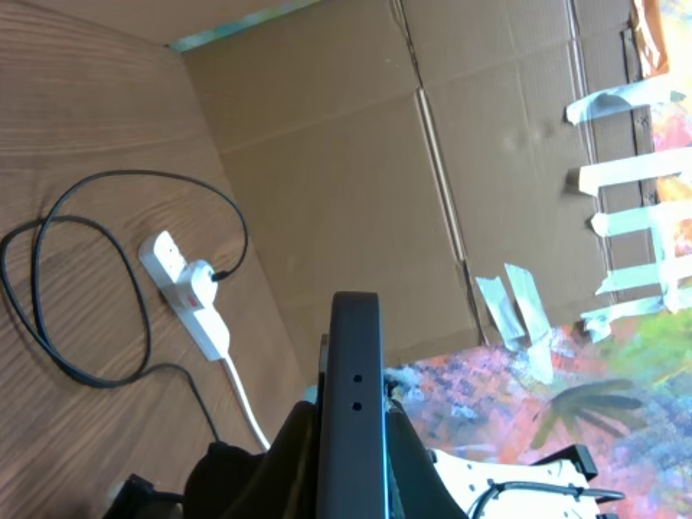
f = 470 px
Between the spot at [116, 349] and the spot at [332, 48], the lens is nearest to the spot at [116, 349].
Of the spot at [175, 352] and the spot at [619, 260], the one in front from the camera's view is the spot at [175, 352].
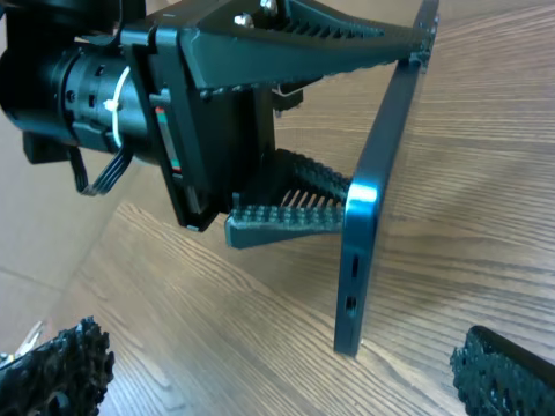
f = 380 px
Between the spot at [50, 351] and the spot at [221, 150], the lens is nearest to the spot at [50, 351].
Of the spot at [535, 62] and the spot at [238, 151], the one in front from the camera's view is the spot at [238, 151].
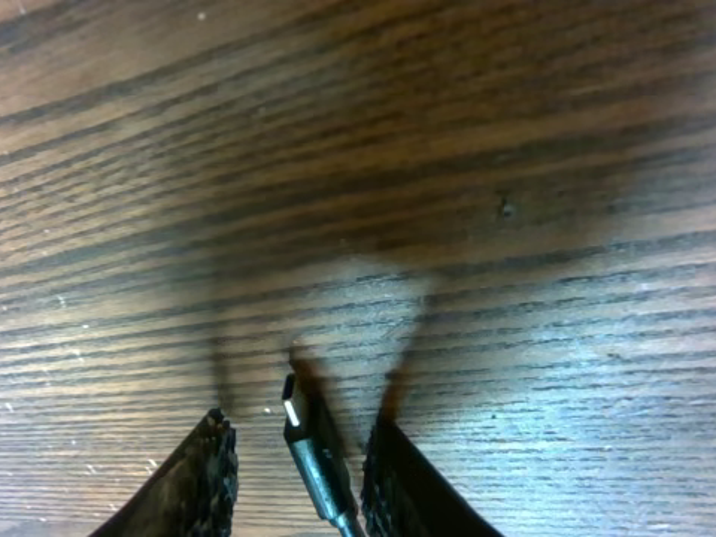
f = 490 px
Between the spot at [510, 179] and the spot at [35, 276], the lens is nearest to the spot at [510, 179].
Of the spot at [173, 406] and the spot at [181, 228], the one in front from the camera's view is the spot at [181, 228].
